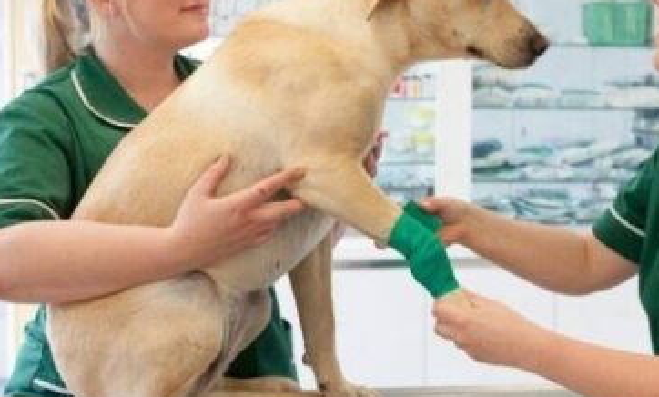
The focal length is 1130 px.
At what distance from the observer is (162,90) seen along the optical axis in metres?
1.66

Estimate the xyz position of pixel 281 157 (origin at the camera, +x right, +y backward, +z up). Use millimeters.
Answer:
(-58, -1378, 50)

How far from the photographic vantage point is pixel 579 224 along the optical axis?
13.2 ft

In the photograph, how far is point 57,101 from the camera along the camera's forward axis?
154 cm

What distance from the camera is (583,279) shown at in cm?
163

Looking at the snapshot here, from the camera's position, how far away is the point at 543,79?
13.6 ft

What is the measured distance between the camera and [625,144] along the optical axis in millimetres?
4107

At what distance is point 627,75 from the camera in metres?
4.11

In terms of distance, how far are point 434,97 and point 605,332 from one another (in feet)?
3.35

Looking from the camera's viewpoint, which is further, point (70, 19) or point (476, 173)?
point (476, 173)

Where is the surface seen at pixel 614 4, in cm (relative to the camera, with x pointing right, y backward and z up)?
(103, -402, 70)

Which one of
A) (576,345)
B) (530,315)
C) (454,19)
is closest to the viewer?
(576,345)

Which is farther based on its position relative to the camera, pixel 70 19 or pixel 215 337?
pixel 70 19

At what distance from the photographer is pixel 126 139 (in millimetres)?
1451

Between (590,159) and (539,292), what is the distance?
0.69 metres

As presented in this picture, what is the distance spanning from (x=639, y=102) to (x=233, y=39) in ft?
9.36

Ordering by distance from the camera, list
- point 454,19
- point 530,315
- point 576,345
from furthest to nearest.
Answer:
point 530,315
point 454,19
point 576,345

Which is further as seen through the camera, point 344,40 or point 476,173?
point 476,173

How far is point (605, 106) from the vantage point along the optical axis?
13.4 ft

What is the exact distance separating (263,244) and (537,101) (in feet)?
9.35

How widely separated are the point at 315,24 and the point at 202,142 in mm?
209

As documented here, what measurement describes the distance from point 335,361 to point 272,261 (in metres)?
0.20

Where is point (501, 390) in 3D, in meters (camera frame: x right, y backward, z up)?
(0.24, -1.58, -0.27)
